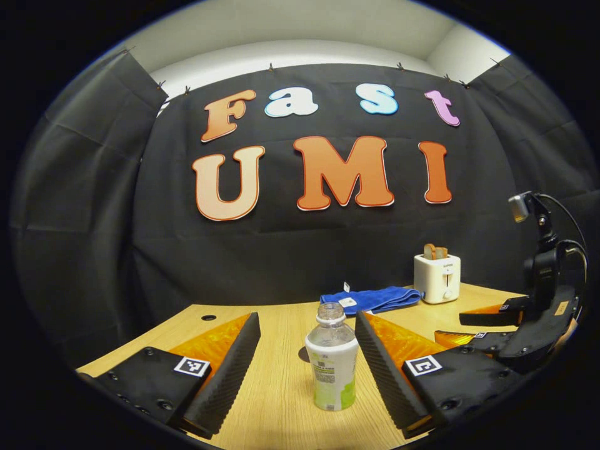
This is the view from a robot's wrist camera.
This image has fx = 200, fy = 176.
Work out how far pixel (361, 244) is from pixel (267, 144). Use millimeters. 552 mm.
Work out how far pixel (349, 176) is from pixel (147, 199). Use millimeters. 864 mm.
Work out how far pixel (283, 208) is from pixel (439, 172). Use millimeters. 664 mm.
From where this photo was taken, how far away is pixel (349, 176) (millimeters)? 675 mm.
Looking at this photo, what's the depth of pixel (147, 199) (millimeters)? 702 mm.
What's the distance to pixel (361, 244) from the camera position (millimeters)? 683 mm.
